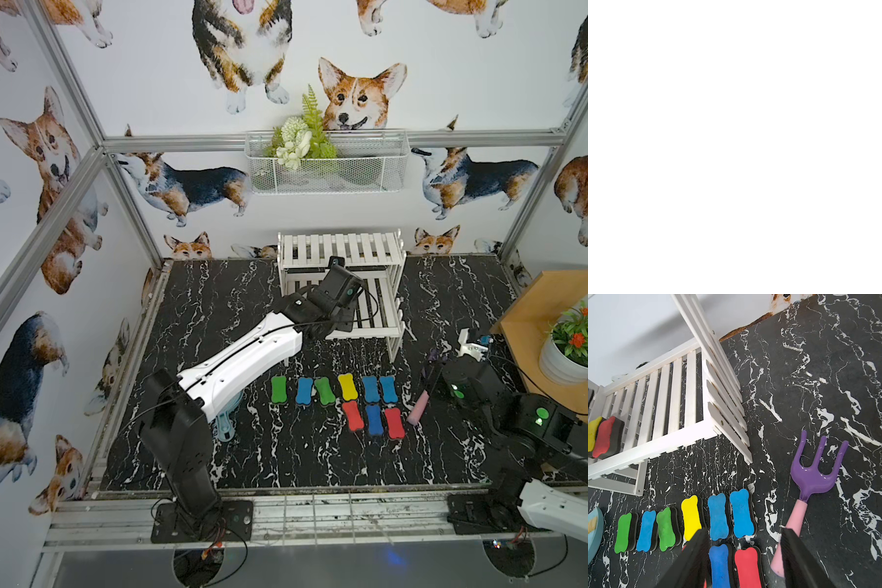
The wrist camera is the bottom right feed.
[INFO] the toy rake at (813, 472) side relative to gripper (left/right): Right
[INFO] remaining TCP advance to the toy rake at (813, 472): 0.163 metres
